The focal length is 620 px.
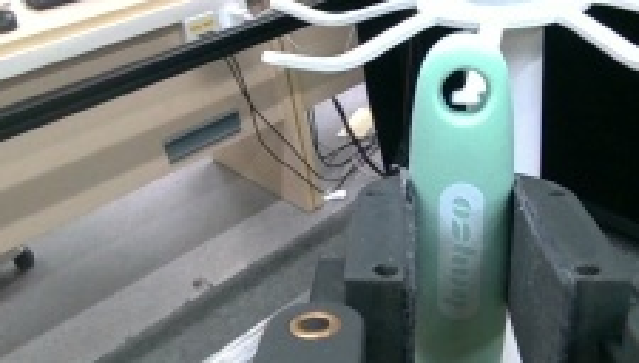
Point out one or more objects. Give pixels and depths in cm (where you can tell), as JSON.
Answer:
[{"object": "spatula handle", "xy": [458, 265], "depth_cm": 11.4}, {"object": "hooks", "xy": [606, 38]}]

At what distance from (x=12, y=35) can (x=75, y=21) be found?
126mm

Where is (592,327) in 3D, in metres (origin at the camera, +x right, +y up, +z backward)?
(0.035, -0.019, -0.075)

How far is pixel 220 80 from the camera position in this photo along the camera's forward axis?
5.435ft

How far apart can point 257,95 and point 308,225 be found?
436 mm

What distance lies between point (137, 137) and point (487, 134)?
5.023ft

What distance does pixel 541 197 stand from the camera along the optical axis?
10.0cm

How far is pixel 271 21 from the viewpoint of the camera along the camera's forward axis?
1318 millimetres

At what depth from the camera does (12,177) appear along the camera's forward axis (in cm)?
139.6

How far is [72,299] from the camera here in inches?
70.21

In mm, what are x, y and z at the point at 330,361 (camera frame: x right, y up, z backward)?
(1, -20, -67)

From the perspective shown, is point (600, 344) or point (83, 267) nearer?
point (600, 344)

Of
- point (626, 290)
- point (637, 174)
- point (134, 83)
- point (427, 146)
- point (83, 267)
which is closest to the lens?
point (626, 290)

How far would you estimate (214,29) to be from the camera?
1595 mm

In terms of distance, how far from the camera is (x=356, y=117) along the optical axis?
2.368 metres

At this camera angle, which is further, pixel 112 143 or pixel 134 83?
pixel 112 143

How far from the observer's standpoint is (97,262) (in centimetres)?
191.8
